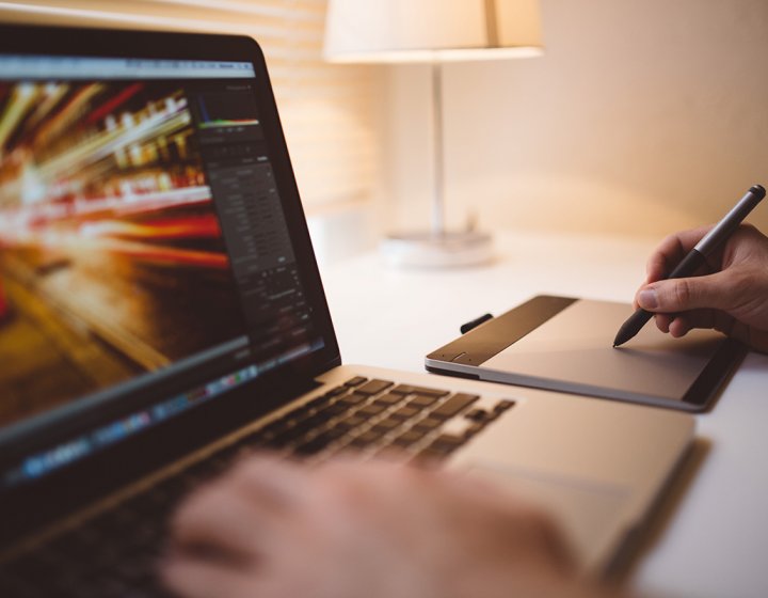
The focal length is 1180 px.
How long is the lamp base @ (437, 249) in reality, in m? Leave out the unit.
0.129
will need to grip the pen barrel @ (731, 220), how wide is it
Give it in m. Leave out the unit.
0.014
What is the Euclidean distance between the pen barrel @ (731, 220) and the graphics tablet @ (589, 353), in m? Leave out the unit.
0.168
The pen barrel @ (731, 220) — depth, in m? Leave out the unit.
0.983
